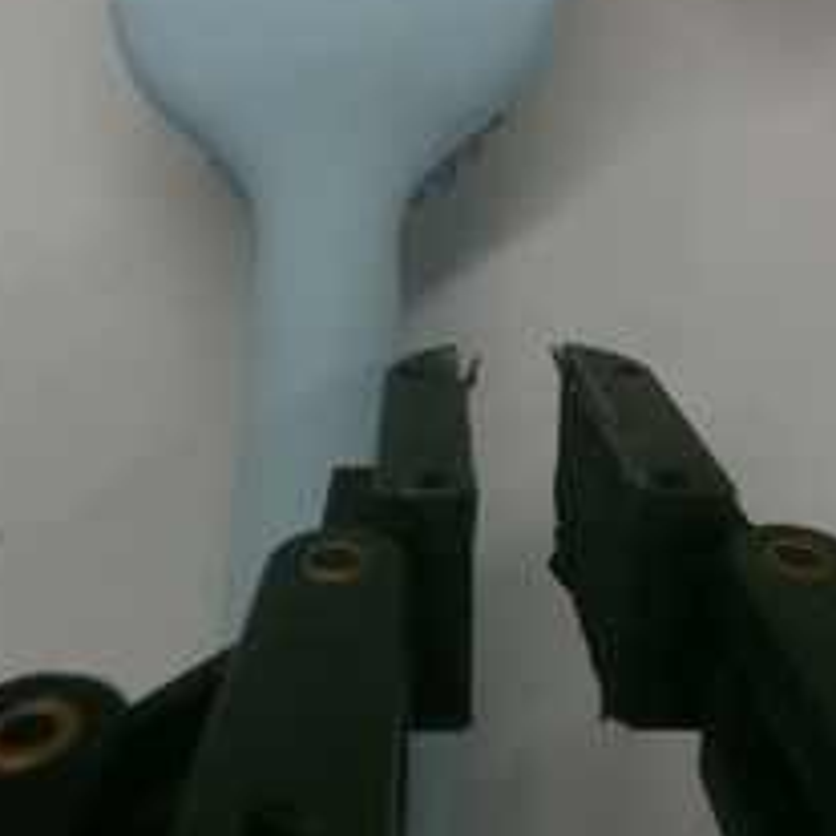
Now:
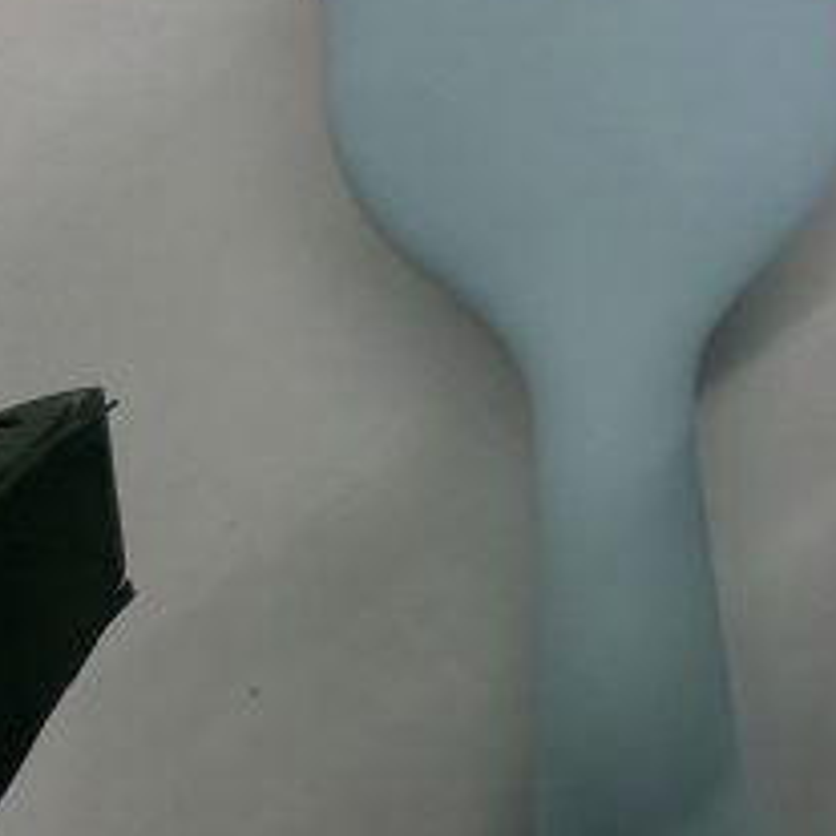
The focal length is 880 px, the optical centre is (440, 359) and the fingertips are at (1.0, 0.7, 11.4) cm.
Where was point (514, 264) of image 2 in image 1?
[258, 116]
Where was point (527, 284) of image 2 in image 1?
[267, 133]
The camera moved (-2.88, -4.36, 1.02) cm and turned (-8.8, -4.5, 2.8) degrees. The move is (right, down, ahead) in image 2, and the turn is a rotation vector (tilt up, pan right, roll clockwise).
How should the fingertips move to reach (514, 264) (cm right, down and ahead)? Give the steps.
Same point in image 1: (258, 116)
Lens distortion: small
Corrected for the turn = (258, 116) rotated by (8.8, 4.5, -2.8) degrees = (306, -24)
Shift in y = -24 - 264 = -288 px
Pixels from centre = -24 - 359 = -383 px
Depth = (focal length · move down - pixels from centre · move ahead) / shift = (880 · (-4.36) - (-383) · 1.02) / (-288) = (-3836.8 - (-390.66)) / (-288) = -3446.14 / (-288) = 12.0 cm
Right of the camera = (x - centre x) · depth / focal length = (514 - 440) · 12.0 / 880 = 1.0 cm
Down from the camera = (y - centre y) · depth / focal length = (264 - 359) · 12.0 / 880 = -1.3 cm
From the fingertips = (right, down, depth) - fingertips = (1.0, -1.3, 12.0) - (1.0, 0.7, 11.4) = (0.0, -2.0, 0.6) cm
Is that point where the fingertips would close? maybe
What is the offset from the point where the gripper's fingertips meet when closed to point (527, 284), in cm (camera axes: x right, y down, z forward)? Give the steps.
Same point in image 1: (267, 133)
Lens distortion: small
Corrected for the turn = (267, 133) rotated by (8.8, 4.5, -2.8) degrees = (316, -7)
Shift in y = -7 - 284 = -291 px
Pixels from centre = -7 - 359 = -366 px
Depth = (focal length · move down - pixels from centre · move ahead) / shift = (880 · (-4.36) - (-366) · 1.02) / (-291) = (-3836.8 - (-373.32)) / (-291) = -3463.48 / (-291) = 11.9 cm
Right of the camera = (x - centre x) · depth / focal length = (527 - 440) · 11.9 / 880 = 1.2 cm
Down from the camera = (y - centre y) · depth / focal length = (284 - 359) · 11.9 / 880 = -1.0 cm
From the fingertips = (right, down, depth) - fingertips = (1.2, -1.0, 11.9) - (1.0, 0.7, 11.4) = (0.2, -1.7, 0.5) cm
Is that point where the fingertips would close? maybe
